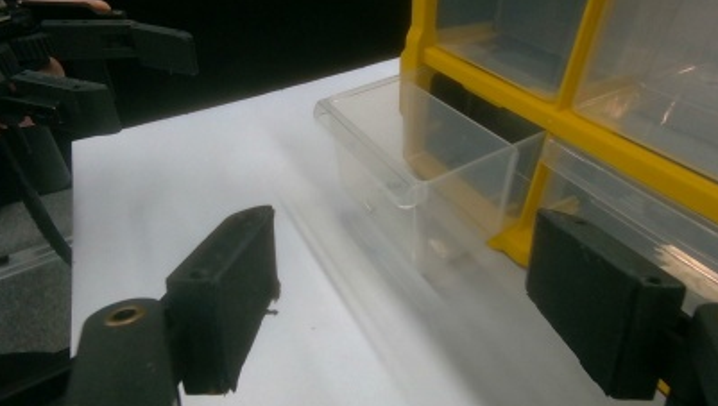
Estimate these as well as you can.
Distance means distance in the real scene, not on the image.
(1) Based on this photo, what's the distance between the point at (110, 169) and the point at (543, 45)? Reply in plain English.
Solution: 41.1 cm or so.
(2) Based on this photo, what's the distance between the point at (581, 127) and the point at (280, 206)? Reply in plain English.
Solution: 24.2 cm or so.
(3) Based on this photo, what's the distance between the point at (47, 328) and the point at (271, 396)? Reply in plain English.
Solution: 114.0 cm or so.
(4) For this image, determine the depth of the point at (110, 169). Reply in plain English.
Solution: Close to 40.5 cm.
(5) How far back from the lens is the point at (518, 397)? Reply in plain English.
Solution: Close to 21.6 cm.
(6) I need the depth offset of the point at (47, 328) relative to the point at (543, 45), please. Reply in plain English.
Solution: About 81.2 cm further away.
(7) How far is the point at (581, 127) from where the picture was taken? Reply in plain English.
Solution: Close to 20.4 cm.
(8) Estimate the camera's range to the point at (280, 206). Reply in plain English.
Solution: The camera is 34.9 cm from the point at (280, 206).
